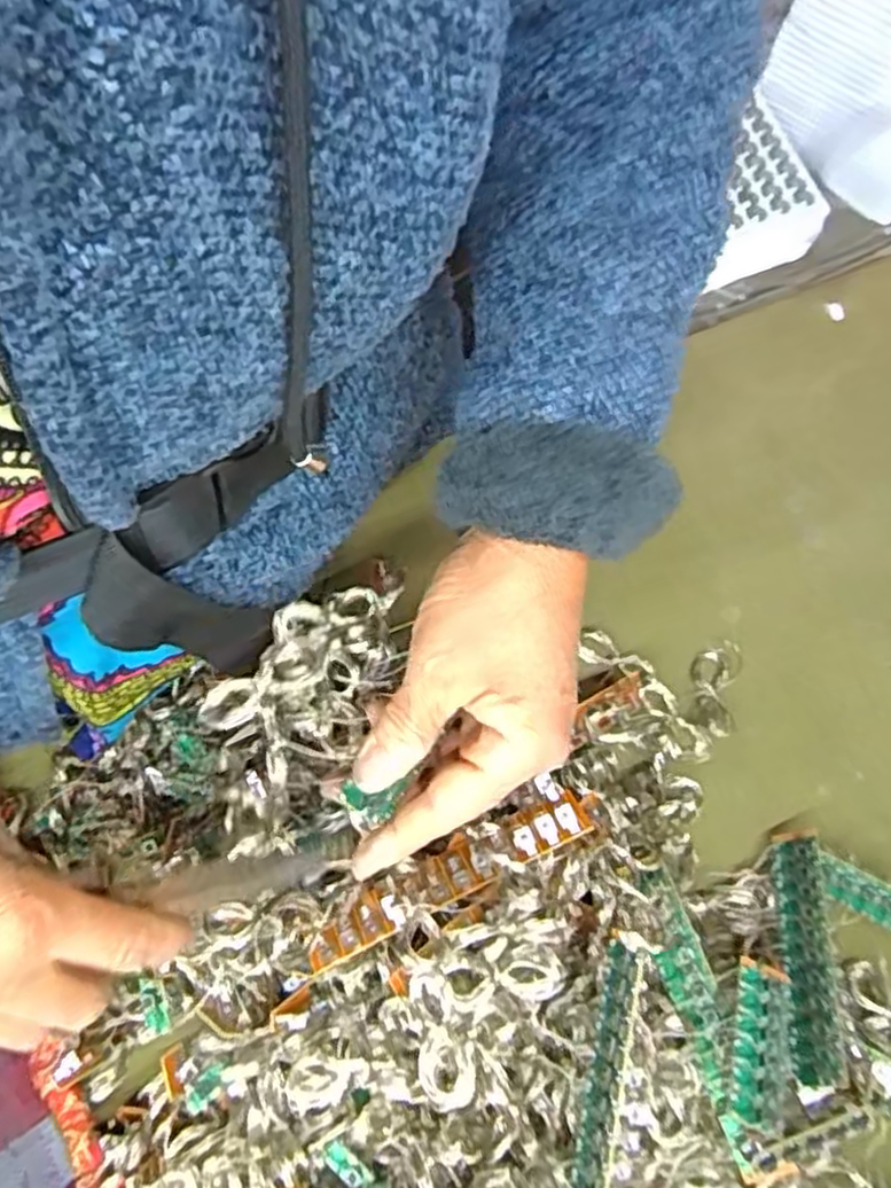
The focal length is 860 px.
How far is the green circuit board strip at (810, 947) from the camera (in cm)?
37.9
